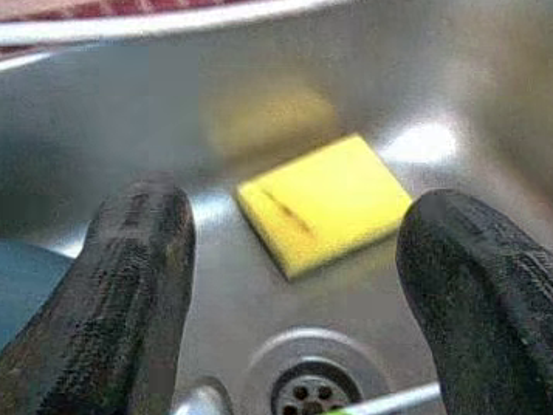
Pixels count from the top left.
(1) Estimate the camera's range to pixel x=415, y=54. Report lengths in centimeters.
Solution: Roughly 39 cm
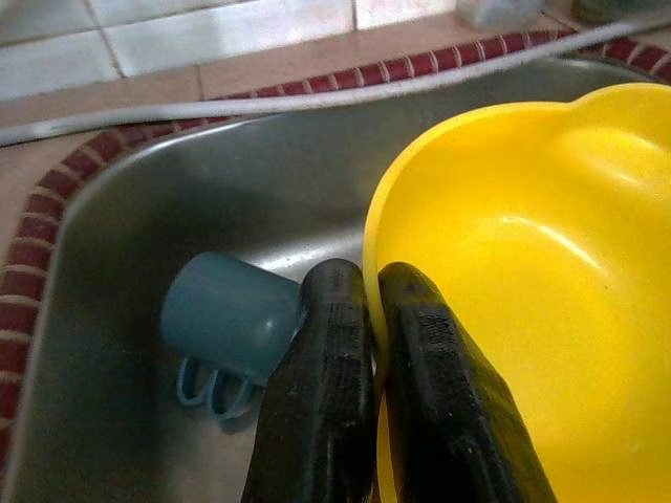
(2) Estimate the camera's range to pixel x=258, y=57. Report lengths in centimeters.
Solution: Roughly 33 cm
